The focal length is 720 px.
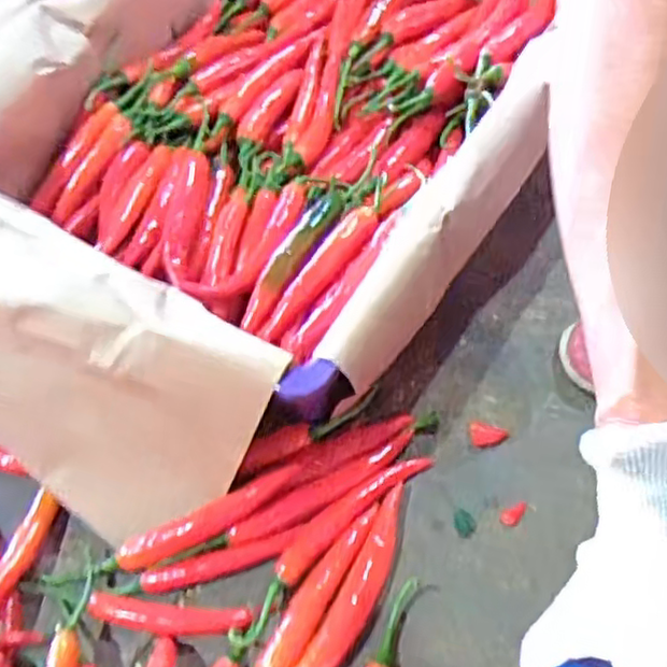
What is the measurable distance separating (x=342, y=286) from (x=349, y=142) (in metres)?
0.170

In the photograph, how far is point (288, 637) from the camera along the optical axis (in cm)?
42.9

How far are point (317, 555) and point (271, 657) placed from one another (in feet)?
0.226

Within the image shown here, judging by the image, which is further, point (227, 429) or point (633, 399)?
point (227, 429)

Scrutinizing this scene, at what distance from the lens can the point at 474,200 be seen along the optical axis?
0.470 m

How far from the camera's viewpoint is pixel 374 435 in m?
0.506

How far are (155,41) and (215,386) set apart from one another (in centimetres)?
37.5

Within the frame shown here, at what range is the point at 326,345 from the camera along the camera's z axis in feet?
1.468

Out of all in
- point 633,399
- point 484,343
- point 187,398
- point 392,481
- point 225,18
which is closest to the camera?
point 633,399

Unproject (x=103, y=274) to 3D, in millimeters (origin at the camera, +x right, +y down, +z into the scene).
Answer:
(-134, -33, 426)

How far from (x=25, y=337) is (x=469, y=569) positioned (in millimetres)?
319

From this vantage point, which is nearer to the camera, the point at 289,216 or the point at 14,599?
the point at 14,599

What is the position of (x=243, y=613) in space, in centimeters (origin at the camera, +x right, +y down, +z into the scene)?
(-5.7, 17.9, 44.6)

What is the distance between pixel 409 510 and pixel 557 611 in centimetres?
20.5

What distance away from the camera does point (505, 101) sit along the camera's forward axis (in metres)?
0.503

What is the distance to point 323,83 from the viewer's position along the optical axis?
613mm

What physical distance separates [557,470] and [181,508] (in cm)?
26.0

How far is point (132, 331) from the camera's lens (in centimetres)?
42.1

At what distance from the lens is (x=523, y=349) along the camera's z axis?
549 millimetres

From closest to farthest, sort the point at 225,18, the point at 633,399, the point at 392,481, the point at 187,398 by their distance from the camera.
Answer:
the point at 633,399, the point at 187,398, the point at 392,481, the point at 225,18

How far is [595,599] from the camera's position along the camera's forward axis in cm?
26.2

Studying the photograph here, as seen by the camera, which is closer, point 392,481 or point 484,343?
point 392,481

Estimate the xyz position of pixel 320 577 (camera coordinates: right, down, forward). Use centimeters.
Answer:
(-0.8, 15.7, 45.1)
